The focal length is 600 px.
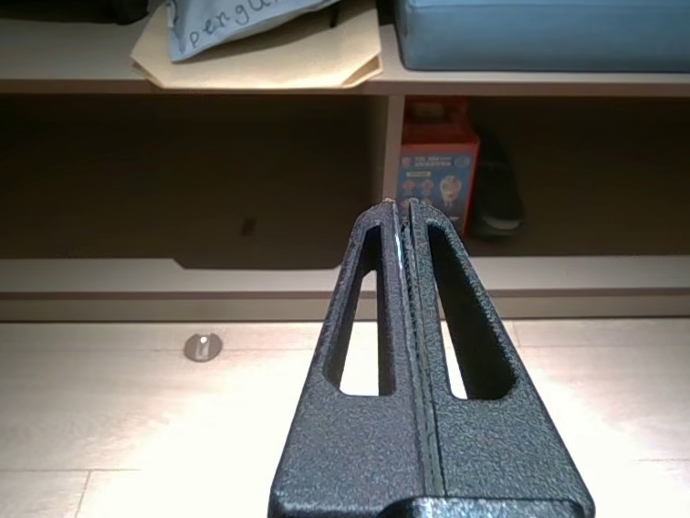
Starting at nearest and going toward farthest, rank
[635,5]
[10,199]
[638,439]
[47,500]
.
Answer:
[635,5] < [47,500] < [638,439] < [10,199]

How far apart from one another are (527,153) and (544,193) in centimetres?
12.5

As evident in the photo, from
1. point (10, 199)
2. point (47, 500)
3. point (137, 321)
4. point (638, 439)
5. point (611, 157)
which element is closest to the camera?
point (47, 500)

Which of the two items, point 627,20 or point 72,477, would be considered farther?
point 72,477

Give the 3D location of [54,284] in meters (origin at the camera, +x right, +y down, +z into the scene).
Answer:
(-0.455, 0.040, 0.936)

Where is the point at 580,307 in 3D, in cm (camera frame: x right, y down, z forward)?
(38.6, 7.8, 96.8)

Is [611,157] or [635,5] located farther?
[611,157]

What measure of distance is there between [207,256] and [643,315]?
0.731m

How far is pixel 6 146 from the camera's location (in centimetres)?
120.0

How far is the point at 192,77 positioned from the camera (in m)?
0.677

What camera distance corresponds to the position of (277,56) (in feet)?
2.341

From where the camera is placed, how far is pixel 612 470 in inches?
31.76

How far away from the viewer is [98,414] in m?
0.863

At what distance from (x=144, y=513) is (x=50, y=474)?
146 millimetres

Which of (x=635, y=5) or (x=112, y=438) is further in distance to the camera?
(x=112, y=438)

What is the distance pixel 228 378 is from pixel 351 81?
0.486 metres

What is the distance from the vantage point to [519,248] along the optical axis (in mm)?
1007

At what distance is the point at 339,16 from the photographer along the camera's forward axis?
77.9 cm

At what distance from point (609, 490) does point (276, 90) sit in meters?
0.662

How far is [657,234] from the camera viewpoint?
1.033m

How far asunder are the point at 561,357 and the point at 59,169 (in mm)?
975

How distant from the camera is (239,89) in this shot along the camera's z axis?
26.06 inches

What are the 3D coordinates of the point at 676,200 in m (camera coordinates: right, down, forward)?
(0.622, -0.110, 1.101)
